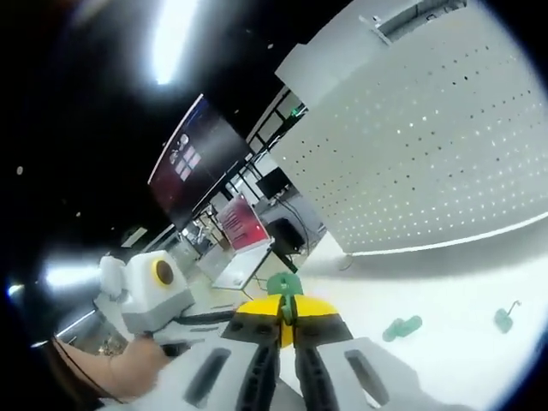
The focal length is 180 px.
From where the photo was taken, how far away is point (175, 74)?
1.400m

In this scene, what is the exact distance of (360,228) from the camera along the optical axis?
408mm

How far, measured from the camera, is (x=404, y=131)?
0.711 ft

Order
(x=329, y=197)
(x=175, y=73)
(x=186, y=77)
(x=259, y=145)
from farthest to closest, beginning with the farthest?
(x=259, y=145) → (x=186, y=77) → (x=175, y=73) → (x=329, y=197)

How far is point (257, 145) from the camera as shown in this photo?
491.1 cm

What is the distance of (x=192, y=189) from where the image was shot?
0.723 meters

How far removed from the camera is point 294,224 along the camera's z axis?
2.645 metres

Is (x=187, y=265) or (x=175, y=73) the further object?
(x=187, y=265)

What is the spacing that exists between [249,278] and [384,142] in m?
0.579

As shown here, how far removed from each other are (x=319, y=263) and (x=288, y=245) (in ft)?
6.934

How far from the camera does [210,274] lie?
3.816 meters

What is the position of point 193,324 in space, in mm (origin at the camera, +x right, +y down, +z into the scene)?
(-78, 96, 117)

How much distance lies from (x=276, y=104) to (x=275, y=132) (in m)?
0.790

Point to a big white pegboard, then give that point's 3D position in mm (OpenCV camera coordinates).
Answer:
(428,170), at (236, -65, 224)

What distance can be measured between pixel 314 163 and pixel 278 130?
167.62 inches

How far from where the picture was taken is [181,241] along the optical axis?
5.101 metres

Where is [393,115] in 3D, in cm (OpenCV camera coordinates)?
(16.6, -14.6, 21.3)

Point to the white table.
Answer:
[445,291]

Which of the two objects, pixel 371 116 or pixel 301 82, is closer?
pixel 371 116
